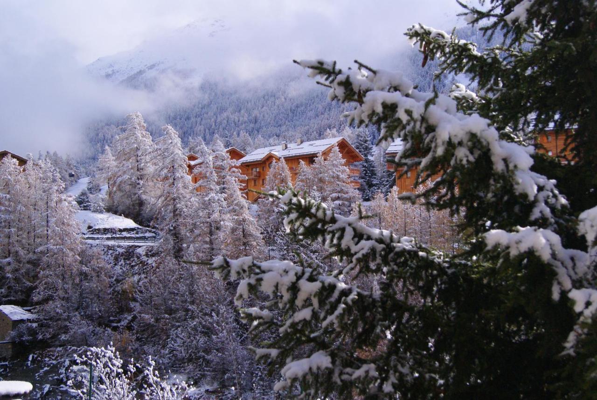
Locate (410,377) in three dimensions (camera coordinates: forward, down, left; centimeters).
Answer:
(371, 151, -95)

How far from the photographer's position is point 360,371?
11.8ft

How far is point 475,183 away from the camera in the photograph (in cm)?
318

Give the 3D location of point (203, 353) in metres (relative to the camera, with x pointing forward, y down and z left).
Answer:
(22.47, 7.89, 4.88)

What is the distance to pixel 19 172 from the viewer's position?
1678 inches

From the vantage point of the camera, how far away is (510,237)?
2.59m

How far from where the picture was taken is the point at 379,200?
4044 centimetres

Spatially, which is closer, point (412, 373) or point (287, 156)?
point (412, 373)

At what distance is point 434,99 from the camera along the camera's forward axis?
3.04 m

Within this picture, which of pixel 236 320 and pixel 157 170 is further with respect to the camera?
pixel 157 170

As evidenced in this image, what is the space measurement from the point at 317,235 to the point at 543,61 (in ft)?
9.02

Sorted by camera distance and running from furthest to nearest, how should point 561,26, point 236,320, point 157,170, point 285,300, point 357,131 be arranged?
point 357,131 → point 157,170 → point 236,320 → point 561,26 → point 285,300

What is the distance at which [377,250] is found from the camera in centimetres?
384

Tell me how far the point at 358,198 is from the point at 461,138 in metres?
37.9

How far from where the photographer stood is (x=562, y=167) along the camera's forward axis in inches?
161

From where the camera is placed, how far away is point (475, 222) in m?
3.87

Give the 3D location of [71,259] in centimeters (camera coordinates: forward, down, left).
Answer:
(3089, 419, 1607)

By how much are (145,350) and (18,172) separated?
2572 cm

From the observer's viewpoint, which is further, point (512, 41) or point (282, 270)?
point (512, 41)

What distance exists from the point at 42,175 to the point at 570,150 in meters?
40.8

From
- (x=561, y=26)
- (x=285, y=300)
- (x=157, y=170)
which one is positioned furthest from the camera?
(x=157, y=170)

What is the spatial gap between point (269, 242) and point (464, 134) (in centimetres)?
2956

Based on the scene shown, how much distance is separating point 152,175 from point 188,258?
1048 centimetres
